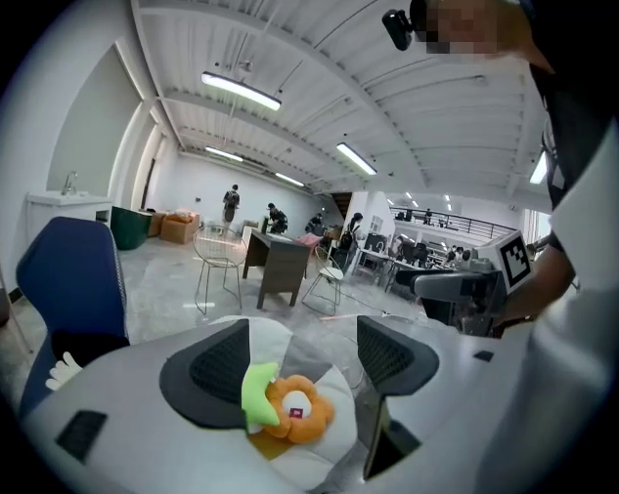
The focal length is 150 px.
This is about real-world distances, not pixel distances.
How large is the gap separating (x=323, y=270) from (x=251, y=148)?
163.05 inches

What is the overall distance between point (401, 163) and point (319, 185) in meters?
3.026

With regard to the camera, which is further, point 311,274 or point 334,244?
point 334,244

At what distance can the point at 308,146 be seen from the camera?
2972 mm

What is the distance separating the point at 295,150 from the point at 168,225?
3.414 meters

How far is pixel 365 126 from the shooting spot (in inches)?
75.92

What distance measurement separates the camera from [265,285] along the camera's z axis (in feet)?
4.456

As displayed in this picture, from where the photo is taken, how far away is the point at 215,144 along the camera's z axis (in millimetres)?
3124

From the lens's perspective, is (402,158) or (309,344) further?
(402,158)

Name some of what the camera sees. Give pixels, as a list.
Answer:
- flower pillow (295, 409)
- star (253, 392)

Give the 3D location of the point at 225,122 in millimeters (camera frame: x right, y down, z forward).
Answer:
(-1856, -2797, 2408)

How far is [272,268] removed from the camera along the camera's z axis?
135.3 cm

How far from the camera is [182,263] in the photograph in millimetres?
1732

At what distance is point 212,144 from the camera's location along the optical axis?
3083mm

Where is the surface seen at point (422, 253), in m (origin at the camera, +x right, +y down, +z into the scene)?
(2.807, 0.156, 3.140)

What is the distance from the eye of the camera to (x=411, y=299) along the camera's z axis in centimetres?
289.4

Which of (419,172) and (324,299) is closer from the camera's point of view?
(324,299)

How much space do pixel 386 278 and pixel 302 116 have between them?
4.066 metres
